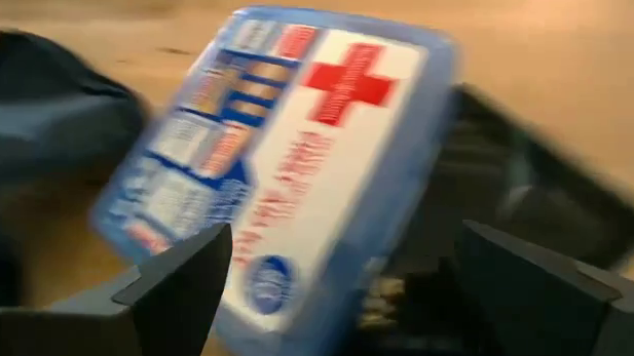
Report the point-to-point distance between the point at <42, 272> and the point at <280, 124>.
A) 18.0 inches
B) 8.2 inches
B
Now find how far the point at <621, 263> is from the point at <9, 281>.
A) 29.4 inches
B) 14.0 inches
B
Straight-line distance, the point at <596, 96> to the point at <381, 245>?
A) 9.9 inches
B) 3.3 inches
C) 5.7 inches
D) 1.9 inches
C
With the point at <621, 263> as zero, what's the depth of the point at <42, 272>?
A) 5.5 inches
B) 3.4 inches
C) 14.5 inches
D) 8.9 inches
B
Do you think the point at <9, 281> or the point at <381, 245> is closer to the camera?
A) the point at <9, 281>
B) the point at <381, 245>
B
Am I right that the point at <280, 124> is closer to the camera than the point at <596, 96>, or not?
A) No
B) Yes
B
